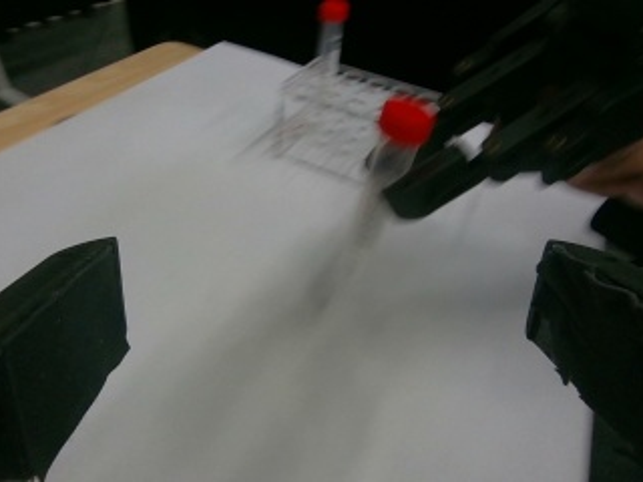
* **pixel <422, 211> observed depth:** 19.9 cm
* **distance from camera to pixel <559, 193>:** 43.4 cm
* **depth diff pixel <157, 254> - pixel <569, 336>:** 23.2 cm
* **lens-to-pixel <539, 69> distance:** 20.4 cm
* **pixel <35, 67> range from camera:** 173.8 cm
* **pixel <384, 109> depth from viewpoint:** 17.7 cm
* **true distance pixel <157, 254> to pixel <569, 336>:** 28.6 cm
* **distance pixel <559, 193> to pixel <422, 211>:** 29.9 cm
